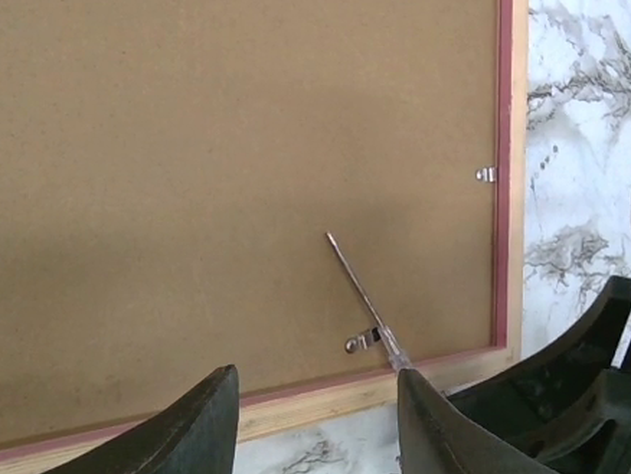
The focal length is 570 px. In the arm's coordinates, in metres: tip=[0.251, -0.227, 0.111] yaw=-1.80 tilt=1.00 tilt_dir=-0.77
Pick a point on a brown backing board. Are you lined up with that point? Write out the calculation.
Brown backing board: at (128, 143)
Where the gripper would land if it went straight down: (182, 345)
Offset right in the picture ≈ -0.019 m
Offset up in the picture ≈ 0.075 m
Picture right, in the arm's axes = (cos(yaw), sin(yaw)) = (cos(-1.80), sin(-1.80)) = (-0.227, -0.974)
Picture up, in the arm's axes = (-sin(yaw), cos(yaw)) = (0.974, -0.227)
Move = offset right × picture right + offset up × picture up = -0.019 × (-0.227, -0.974) + 0.075 × (0.974, -0.227) = (0.077, 0.001) m
Goal = tip + move = (0.251, -0.227) + (0.077, 0.001) = (0.328, -0.226) m
Length of the move = √(0.077² + 0.001²) = 0.077 m
Lined up (within 0.02 m)? 0.077 ≥ 0.02, so no
